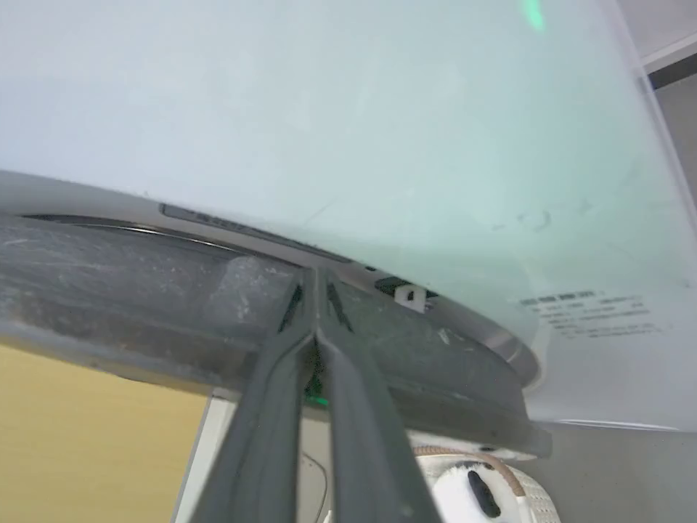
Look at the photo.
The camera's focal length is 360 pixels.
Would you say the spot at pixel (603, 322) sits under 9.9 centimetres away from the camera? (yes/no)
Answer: no
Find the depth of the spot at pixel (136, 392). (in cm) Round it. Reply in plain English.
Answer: Relative to the camera, the spot at pixel (136, 392) sits at a depth of 93 centimetres.
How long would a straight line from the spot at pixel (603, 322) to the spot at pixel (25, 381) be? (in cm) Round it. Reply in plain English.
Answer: The Euclidean distance from the spot at pixel (603, 322) to the spot at pixel (25, 381) measures 110 centimetres.
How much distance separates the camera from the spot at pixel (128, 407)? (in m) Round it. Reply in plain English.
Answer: The spot at pixel (128, 407) appears at a camera distance of 0.92 metres.
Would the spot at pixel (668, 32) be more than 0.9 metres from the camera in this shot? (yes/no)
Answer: no
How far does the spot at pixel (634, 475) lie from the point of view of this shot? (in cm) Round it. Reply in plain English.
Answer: The camera sees the spot at pixel (634, 475) at a depth of 45 centimetres.
